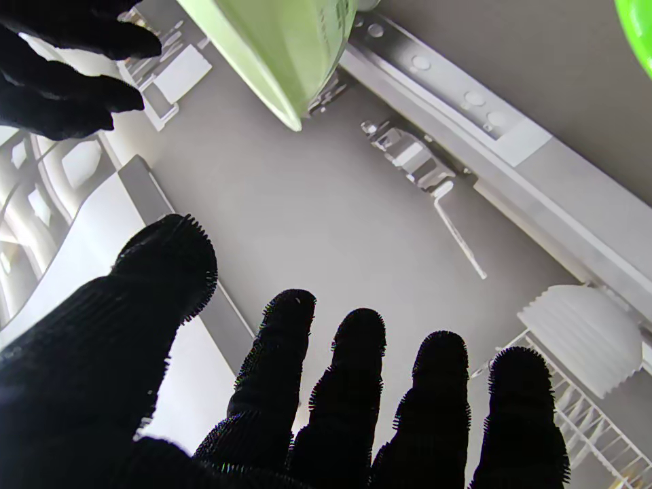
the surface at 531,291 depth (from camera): 39.7 cm
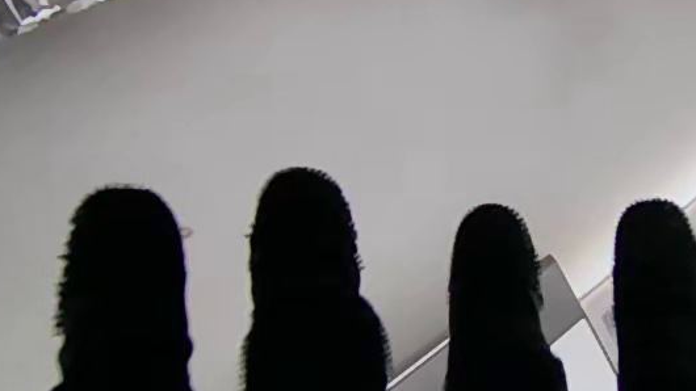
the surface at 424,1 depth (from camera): 48.0 cm
